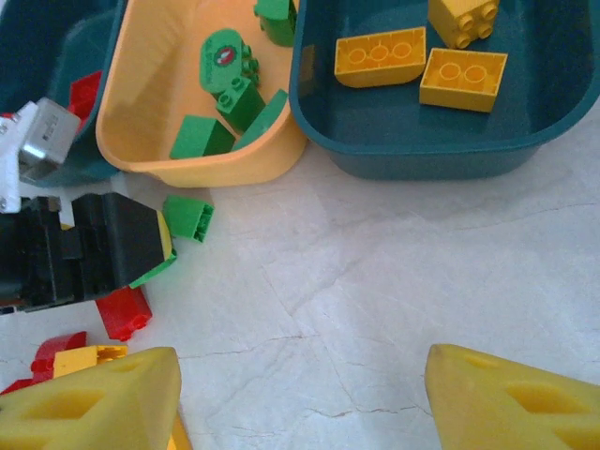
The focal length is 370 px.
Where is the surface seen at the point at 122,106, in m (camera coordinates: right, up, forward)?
(-0.142, 0.098, 0.300)

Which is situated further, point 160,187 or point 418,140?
point 160,187

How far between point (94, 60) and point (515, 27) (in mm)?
417

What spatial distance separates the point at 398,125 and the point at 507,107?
0.072 m

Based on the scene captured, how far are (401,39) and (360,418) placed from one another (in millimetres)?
257

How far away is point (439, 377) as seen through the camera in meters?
0.085

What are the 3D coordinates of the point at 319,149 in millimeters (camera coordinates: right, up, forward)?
(18, 60, 289)

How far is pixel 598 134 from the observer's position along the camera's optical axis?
9.01 inches

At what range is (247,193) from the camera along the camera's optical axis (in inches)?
11.71

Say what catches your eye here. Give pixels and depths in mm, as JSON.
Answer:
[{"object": "red brick", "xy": [122, 314], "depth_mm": 282}]

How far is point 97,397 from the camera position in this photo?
0.225ft

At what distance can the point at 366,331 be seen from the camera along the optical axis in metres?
0.237

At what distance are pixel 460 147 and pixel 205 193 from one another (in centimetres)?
20.3

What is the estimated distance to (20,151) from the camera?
8.49 inches

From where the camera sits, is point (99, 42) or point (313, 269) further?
point (99, 42)

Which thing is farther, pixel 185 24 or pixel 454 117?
pixel 185 24

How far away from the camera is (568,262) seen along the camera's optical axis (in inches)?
8.40

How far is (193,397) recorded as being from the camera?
261 mm
